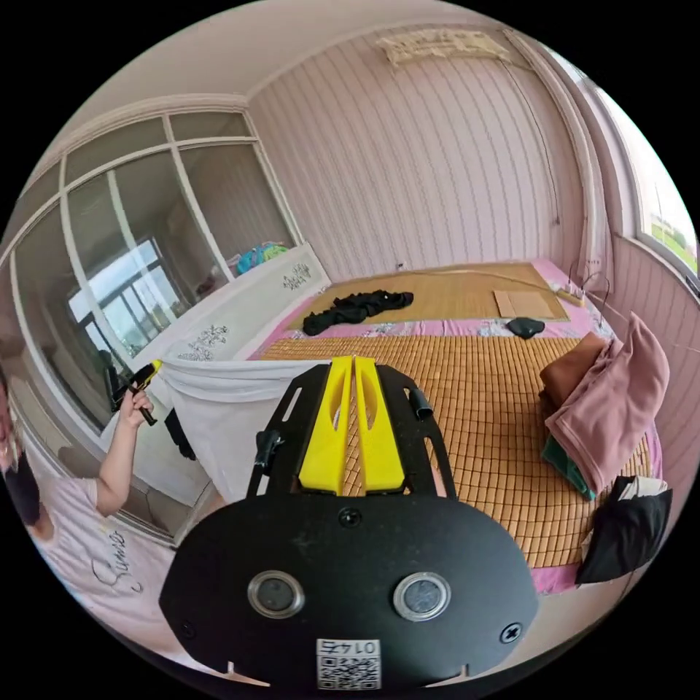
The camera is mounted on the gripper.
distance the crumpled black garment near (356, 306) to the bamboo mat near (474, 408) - 94 cm
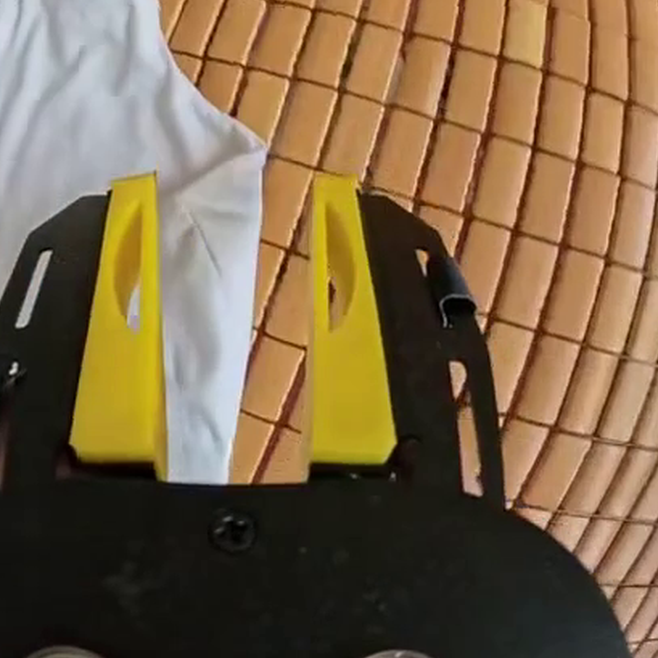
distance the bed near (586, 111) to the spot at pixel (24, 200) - 28 cm
